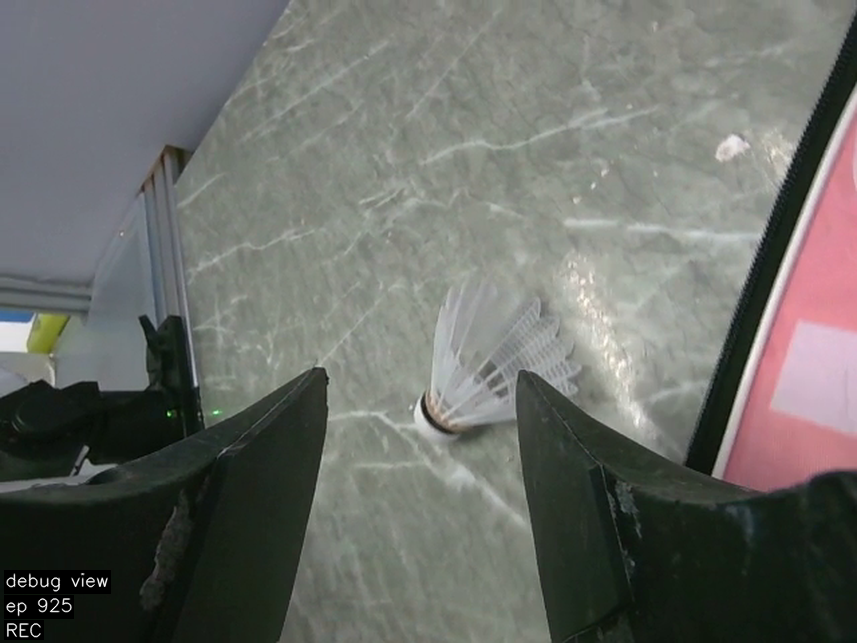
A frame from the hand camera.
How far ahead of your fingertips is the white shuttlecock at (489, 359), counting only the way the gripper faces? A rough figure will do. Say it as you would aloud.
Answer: Six centimetres.
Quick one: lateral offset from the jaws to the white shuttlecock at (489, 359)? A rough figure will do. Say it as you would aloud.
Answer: Three centimetres to the right.
